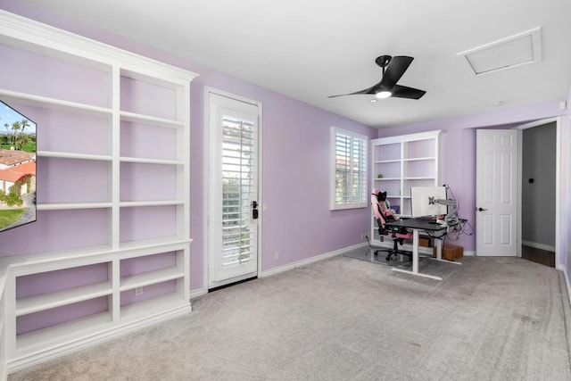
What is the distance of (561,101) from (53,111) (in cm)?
651

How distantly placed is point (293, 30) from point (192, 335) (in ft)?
9.33

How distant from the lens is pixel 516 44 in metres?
2.64

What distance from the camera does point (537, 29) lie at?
2.37 m

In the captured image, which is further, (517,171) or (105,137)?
(517,171)

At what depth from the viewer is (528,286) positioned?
3.51 meters

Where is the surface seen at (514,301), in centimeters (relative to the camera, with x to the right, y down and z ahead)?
(256, 124, 308)

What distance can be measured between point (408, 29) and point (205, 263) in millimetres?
3191

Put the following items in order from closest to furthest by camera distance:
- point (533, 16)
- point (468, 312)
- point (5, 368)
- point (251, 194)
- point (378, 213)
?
point (5, 368) → point (533, 16) → point (468, 312) → point (251, 194) → point (378, 213)

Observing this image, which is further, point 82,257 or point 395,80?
point 395,80

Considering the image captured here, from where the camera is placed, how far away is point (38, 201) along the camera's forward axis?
2.21m

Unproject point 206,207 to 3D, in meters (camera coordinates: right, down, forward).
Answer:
(-0.94, 0.20, 3.29)

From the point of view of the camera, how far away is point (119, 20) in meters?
2.37

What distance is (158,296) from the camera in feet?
9.52

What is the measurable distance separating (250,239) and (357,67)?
8.28 feet

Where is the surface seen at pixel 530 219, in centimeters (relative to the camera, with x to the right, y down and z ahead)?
(521, 63, 585)

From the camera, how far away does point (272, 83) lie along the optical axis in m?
3.77

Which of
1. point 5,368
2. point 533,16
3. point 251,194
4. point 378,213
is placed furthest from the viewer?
point 378,213

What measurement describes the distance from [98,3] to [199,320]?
9.29 feet

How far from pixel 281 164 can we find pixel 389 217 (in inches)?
82.4

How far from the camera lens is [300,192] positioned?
4.50 meters

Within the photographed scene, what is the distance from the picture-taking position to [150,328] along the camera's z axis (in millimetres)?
2482

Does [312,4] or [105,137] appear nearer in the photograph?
[312,4]
